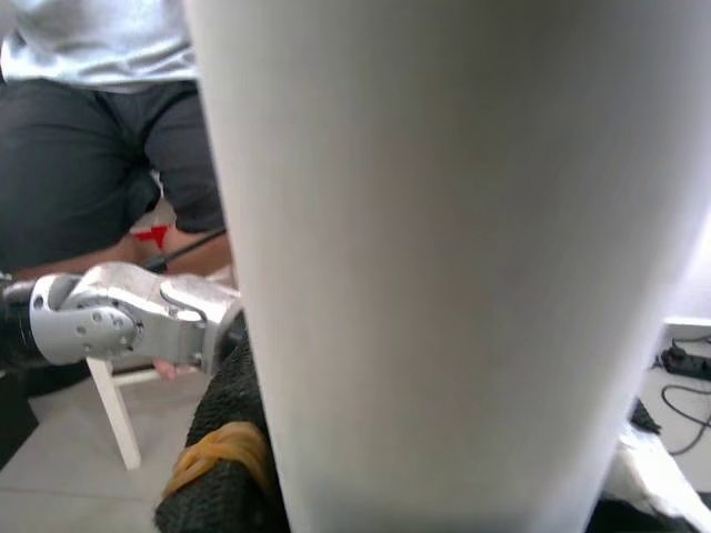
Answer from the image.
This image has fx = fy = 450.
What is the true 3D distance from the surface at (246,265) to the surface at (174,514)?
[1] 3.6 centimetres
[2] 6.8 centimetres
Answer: [1] 3.6 centimetres
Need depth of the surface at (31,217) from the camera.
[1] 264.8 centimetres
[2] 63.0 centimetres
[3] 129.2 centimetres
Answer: [2] 63.0 centimetres
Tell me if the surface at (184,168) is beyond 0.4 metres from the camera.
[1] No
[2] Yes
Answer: [2] Yes
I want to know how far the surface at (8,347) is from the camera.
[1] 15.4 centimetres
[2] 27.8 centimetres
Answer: [2] 27.8 centimetres
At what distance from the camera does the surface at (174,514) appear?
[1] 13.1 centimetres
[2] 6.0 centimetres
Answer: [2] 6.0 centimetres
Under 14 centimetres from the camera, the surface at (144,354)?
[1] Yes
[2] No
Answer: [2] No
